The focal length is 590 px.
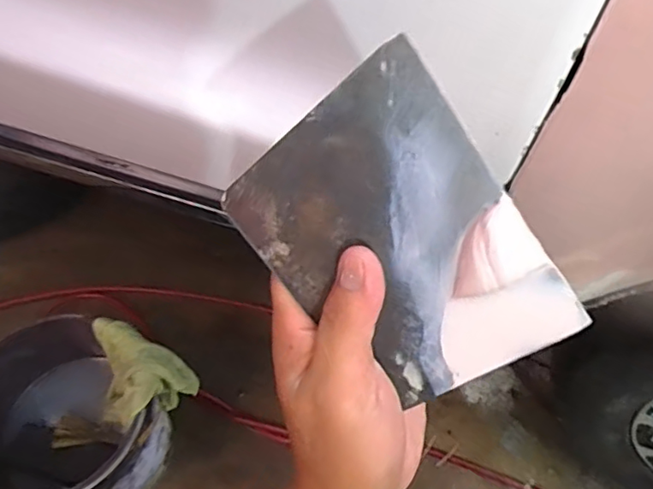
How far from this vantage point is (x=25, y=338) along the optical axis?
2.596 ft

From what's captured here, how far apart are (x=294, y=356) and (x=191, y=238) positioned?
3.577 ft

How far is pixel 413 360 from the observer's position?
0.868ft

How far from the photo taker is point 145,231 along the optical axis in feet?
4.109

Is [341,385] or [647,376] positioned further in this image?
[647,376]

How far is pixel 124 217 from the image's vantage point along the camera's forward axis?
122.2 cm

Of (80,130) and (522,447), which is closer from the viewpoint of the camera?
(522,447)

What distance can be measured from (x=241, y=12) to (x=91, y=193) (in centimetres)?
89.8

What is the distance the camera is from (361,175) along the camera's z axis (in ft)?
0.775

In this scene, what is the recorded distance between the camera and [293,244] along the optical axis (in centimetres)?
24.8

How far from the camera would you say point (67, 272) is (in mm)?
1217

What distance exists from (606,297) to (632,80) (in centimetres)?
18.7

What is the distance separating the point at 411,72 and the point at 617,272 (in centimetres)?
27.1

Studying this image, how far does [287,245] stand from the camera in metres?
0.248

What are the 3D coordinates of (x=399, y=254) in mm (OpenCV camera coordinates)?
(30, 4, 248)

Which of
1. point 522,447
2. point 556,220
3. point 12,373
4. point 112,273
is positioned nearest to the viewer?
point 556,220

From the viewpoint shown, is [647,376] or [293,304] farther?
[647,376]

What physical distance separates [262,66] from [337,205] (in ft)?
0.736

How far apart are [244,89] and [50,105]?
91.5cm

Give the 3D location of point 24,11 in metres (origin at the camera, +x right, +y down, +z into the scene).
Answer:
(-0.457, -0.353, 0.896)

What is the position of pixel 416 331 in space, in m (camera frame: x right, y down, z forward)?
(0.039, 0.038, 0.259)

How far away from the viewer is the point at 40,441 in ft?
2.699

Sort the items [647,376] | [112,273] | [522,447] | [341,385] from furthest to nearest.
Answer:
[112,273] → [522,447] → [647,376] → [341,385]
